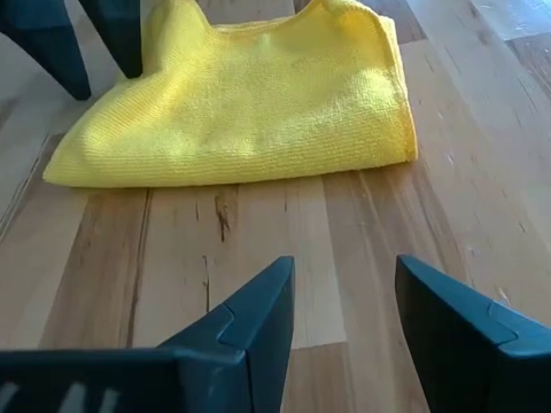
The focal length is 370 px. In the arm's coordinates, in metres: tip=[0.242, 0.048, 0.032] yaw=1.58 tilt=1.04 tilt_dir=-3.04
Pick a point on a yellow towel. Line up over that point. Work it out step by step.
Yellow towel: pixel (265, 99)
Where the gripper would land: (358, 328)
Offset right in the image ≈ -0.042 m
Offset up in the image ≈ 0.125 m
Image right, in the arm's axes = (cos(yaw), sin(yaw)) = (cos(1.58), sin(1.58)) = (-0.009, 1.000)
Image up, in the arm's axes = (-sin(yaw), cos(yaw)) = (-1.000, -0.009)
Move = offset right * image right + offset up * image up = -0.042 * (-0.009, 1.000) + 0.125 * (-1.000, -0.009) = (-0.125, -0.043) m
Goal = tip + move = (0.242, 0.048) + (-0.125, -0.043) = (0.117, 0.005) m
Length of the move = sqrt((-0.125)^2 + (-0.043)^2) = 0.132 m
Lined up already (within 0.02 m)? 0.132 >= 0.02, so no
